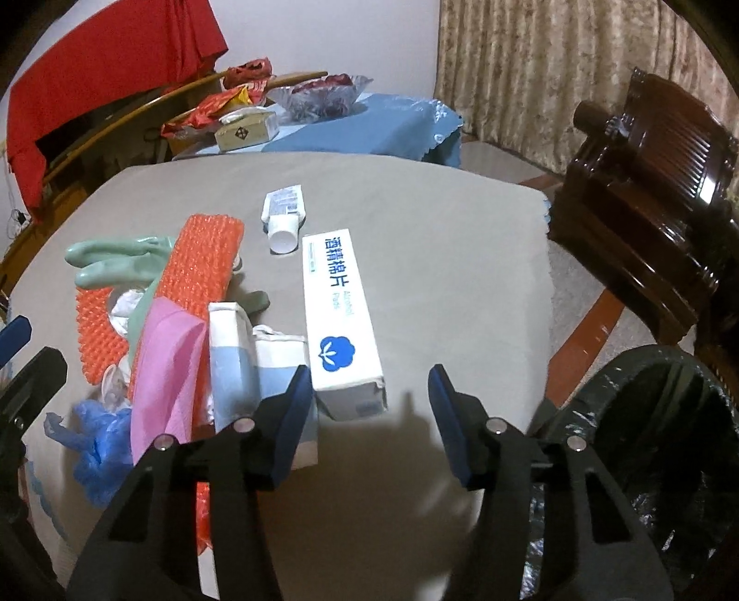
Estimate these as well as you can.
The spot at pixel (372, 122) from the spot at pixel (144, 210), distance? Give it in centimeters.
49.2 cm.
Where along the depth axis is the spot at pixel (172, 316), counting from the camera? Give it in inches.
4.3 in.
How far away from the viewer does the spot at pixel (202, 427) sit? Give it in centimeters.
12.7 cm.
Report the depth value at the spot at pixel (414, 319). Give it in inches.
7.9 in.
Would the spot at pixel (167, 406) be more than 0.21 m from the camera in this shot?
No.
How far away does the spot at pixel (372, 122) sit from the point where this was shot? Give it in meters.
0.524 m.
